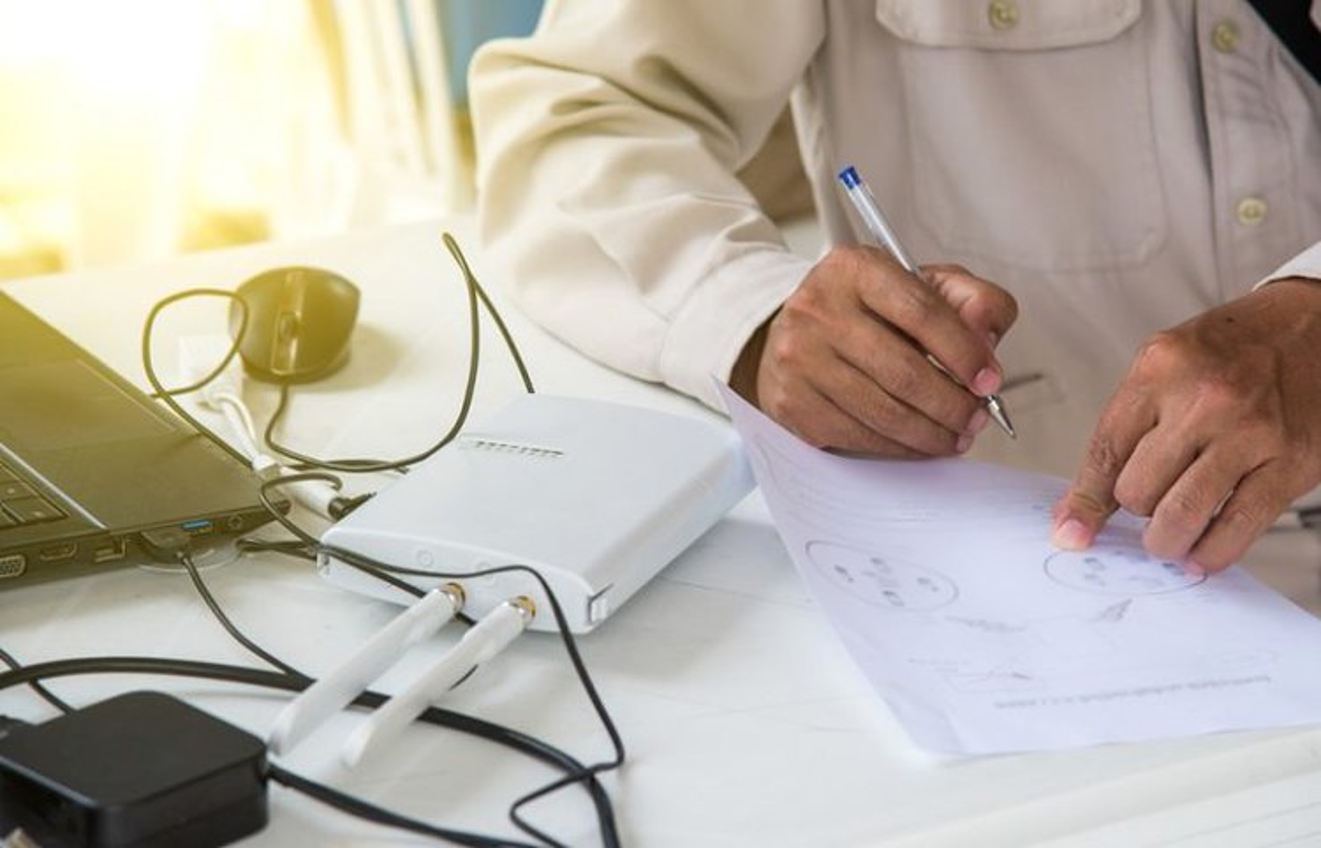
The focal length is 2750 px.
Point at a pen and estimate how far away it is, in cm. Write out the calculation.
Location: (907, 265)
Opposite edges: (844, 170), (1013, 438)
Apparent size = sqrt((1013 - 844)^2 + (438 - 170)^2) = 317 px
Actual size ≈ 14.6 cm
Distance = focal length * actual size / apparent size = 2750 * 14.6 / 317 = 126.7 cm
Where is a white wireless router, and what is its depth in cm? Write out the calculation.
Location: (548, 508)
Opposite edges: (319, 557), (745, 466)
Apparent size = sqrt((745 - 319)^2 + (557 - 466)^2) = 436 px
Actual size ≈ 18.0 cm
Distance = focal length * actual size / apparent size = 2750 * 18.0 / 436 = 113.5 cm
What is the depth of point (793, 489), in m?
1.167
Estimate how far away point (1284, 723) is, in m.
1.023
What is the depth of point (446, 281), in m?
1.483
